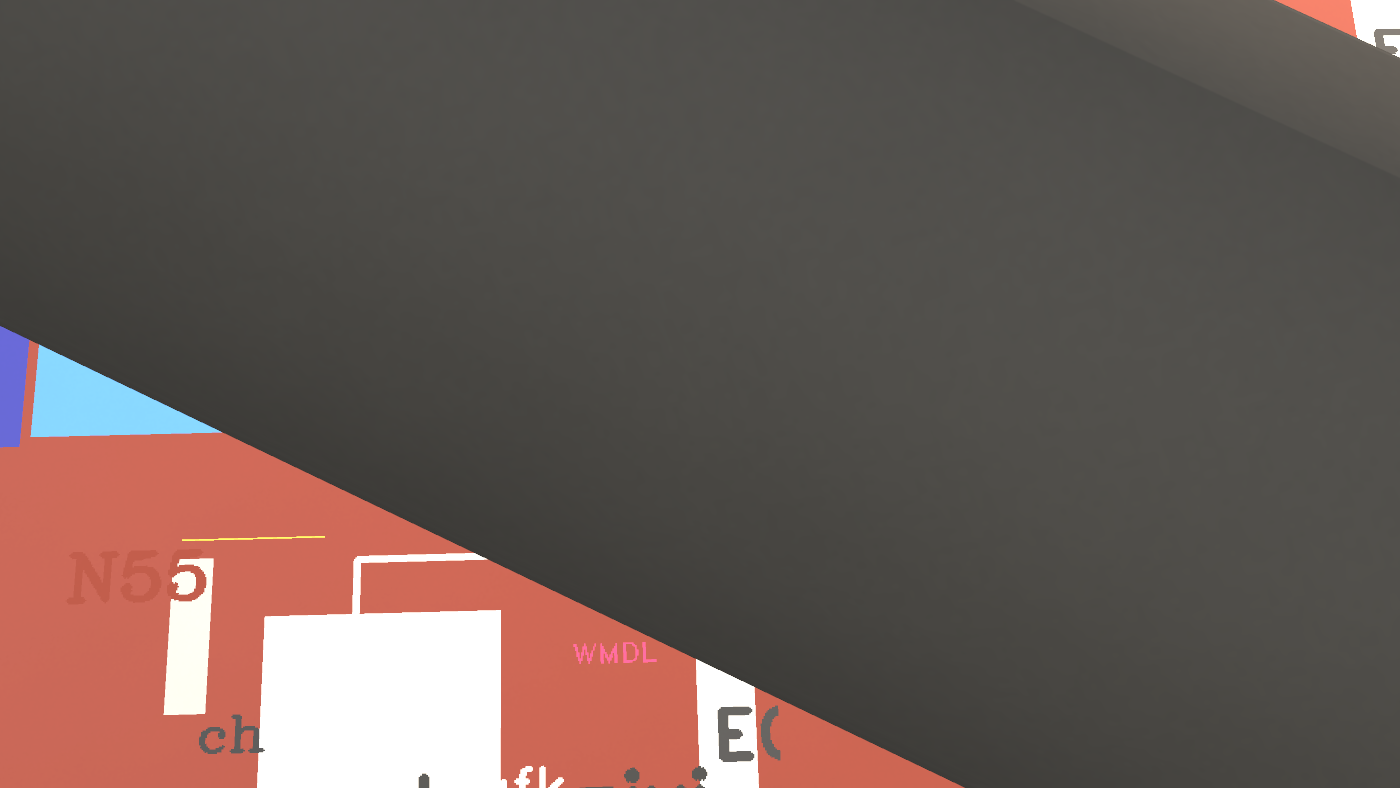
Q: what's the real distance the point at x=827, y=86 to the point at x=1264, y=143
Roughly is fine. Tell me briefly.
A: Looks like 1 inch.
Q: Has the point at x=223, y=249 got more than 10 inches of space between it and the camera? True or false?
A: False.
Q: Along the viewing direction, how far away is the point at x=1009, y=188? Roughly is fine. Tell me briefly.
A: Somewhere near 5 inches.
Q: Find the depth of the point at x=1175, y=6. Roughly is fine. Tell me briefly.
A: It's 5 inches away.
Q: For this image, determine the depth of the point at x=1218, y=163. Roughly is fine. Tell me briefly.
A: It's roughly 5 inches from the lens.
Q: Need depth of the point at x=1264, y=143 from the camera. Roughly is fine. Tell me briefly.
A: Maybe 5 inches.
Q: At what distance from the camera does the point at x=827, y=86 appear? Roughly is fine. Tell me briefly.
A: That's 5 inches.
